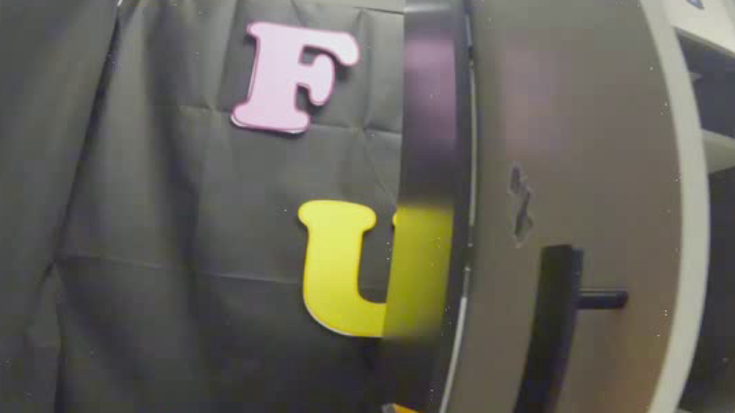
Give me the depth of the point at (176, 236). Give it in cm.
94.4 centimeters
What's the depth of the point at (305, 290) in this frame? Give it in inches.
41.0 inches
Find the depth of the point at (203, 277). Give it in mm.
947 millimeters
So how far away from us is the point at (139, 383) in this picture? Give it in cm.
82.7 centimeters
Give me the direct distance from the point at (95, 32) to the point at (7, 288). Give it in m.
0.797 meters
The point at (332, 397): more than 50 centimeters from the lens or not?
yep
